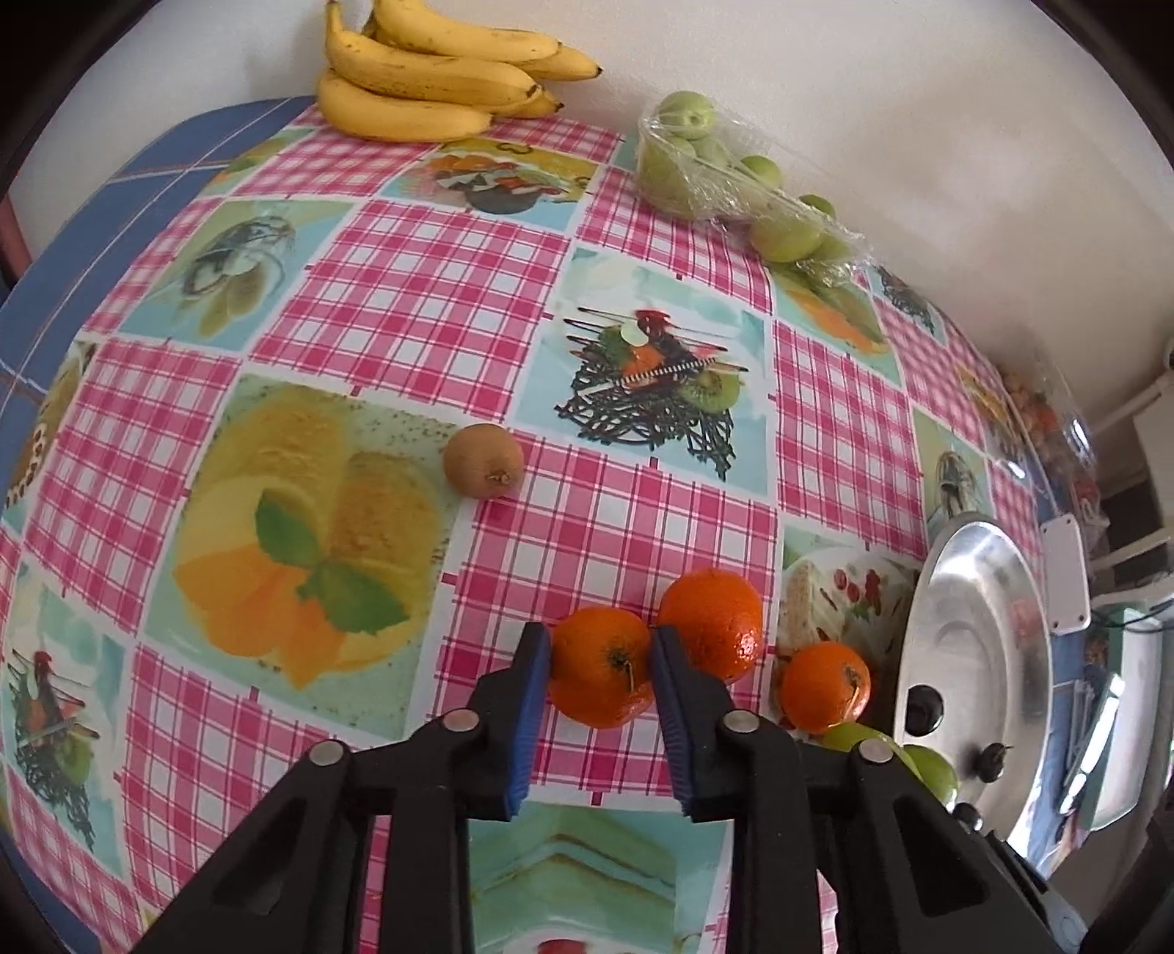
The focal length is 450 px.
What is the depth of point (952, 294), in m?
0.333
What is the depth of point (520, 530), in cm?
15.7
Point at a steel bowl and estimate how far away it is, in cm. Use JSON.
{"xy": [968, 610], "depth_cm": 21.5}
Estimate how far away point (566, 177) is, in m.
0.238
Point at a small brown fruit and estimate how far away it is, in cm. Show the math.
Location: (483, 455)
Edge pixels: (443, 461), (524, 461)
Apparent size = 524 - 443 = 81 px
Physical size ≈ 2.6 cm
Depth = focal length * physical size / apparent size = 450 * 2.6 / 81 = 14.4 cm
